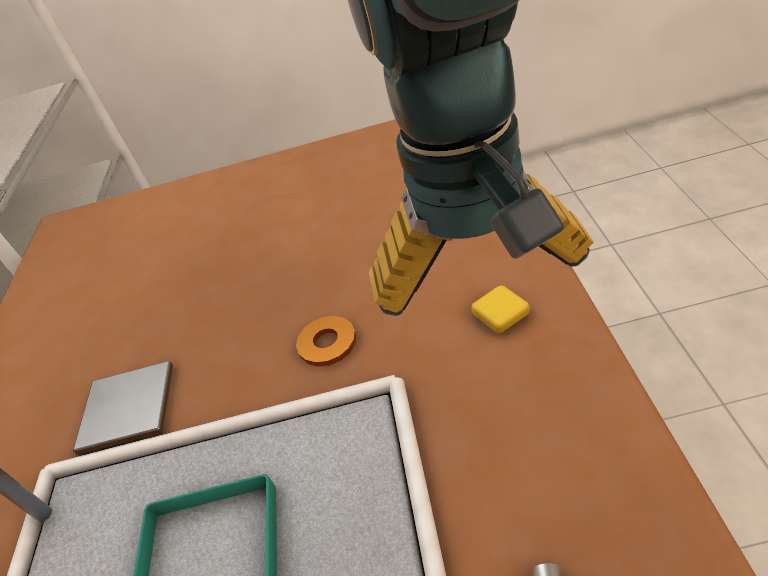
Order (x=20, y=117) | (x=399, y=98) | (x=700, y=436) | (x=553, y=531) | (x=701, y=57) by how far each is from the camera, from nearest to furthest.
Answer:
(x=399, y=98) → (x=553, y=531) → (x=700, y=436) → (x=20, y=117) → (x=701, y=57)

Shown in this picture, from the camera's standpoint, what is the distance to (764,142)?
6.525 ft

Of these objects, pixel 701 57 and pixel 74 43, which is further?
pixel 701 57

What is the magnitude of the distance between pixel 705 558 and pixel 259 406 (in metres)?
0.431

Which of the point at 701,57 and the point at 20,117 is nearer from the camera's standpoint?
the point at 20,117

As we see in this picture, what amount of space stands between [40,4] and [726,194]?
1.995 metres

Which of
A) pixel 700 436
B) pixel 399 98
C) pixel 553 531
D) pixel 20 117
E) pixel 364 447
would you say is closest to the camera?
pixel 399 98

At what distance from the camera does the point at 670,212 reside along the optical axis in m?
1.846

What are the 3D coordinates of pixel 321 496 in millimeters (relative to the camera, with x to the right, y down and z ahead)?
(-57, 189, 542)

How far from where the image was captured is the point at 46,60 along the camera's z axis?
5.819ft

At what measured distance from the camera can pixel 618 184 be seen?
1.998 meters

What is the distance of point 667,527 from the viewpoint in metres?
0.468

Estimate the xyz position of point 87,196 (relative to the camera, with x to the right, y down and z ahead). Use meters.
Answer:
(-0.804, -0.248, 1.619)

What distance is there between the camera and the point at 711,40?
2035 mm

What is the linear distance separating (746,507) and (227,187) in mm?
1171

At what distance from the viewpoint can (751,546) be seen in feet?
3.737

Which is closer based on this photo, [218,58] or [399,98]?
[399,98]

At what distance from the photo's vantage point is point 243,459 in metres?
0.589

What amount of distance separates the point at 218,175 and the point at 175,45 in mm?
990

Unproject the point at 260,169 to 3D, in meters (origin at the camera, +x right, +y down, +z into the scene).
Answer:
(-0.211, -0.202, 1.019)

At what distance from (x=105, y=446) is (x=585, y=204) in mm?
1689

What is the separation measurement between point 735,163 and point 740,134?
0.176m

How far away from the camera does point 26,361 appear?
0.787 m
